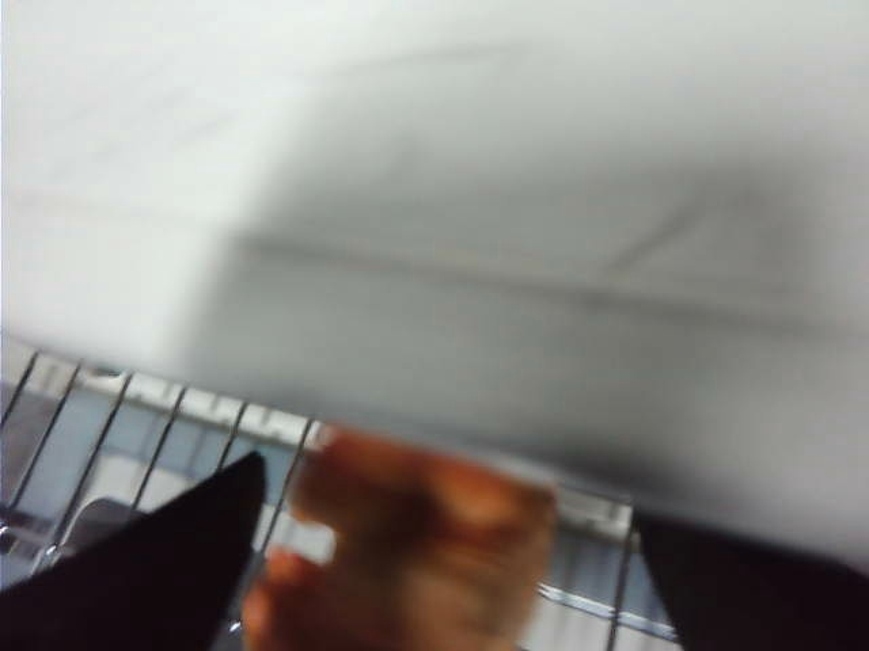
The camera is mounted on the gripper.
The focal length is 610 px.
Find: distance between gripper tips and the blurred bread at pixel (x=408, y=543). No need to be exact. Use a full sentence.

The Euclidean distance from the gripper fingertips to the blurred bread at pixel (x=408, y=543) is 2 centimetres.

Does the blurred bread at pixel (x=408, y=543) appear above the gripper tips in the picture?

No.

